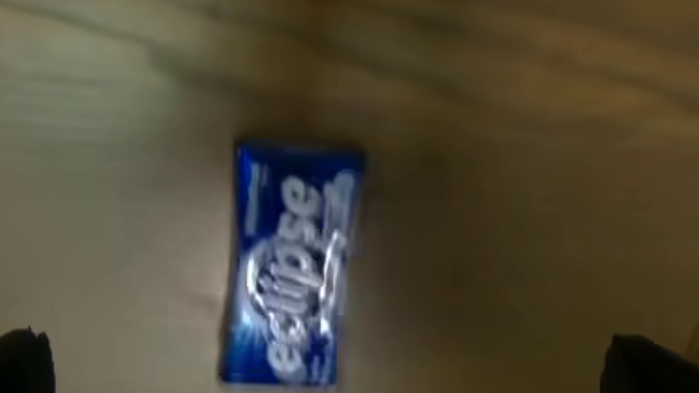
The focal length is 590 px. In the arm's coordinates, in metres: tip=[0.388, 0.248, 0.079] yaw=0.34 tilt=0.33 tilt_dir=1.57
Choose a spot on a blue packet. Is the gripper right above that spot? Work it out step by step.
Blue packet: at (292, 267)
Going straight down, the gripper lands at: (309, 217)
Offset right in the image: about -0.004 m
Offset up in the image: about -0.014 m
Image right, in the arm's axes = (cos(yaw), sin(yaw)) = (cos(0.34), sin(0.34)) = (0.943, 0.333)
Image up, in the arm's axes = (-sin(yaw), cos(yaw)) = (-0.333, 0.943)
Move = offset right * image right + offset up * image up = -0.004 * (0.943, 0.333) + (-0.014) * (-0.333, 0.943) = (0.001, -0.015) m
Goal = tip + move = (0.388, 0.248) + (0.001, -0.015) = (0.389, 0.233) m
Length of the move = sqrt(0.001^2 + (-0.015)^2) = 0.015 m
Lined up (within 0.02 m)? 0.015 < 0.02, so yes
